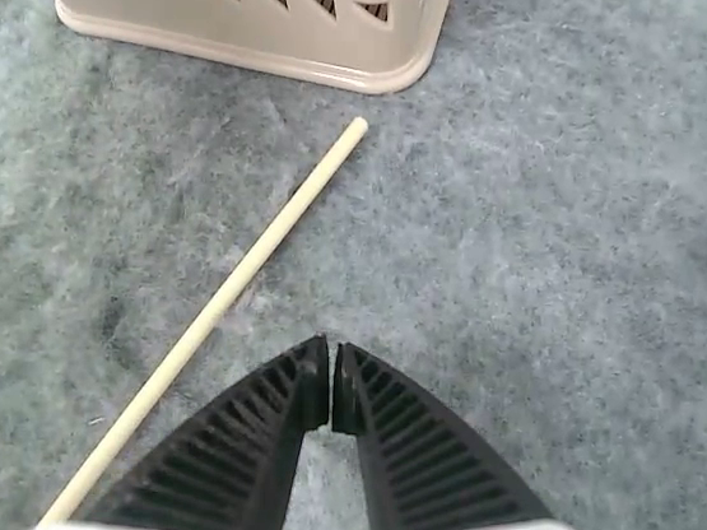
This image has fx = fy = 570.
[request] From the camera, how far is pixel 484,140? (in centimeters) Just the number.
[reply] 19.0
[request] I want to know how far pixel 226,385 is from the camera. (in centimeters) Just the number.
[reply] 16.8
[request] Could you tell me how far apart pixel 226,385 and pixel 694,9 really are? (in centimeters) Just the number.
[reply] 20.6
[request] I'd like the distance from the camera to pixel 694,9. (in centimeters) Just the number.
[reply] 20.3
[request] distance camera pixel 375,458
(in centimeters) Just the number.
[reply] 9.6
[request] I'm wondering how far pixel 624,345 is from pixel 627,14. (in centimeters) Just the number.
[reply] 12.2
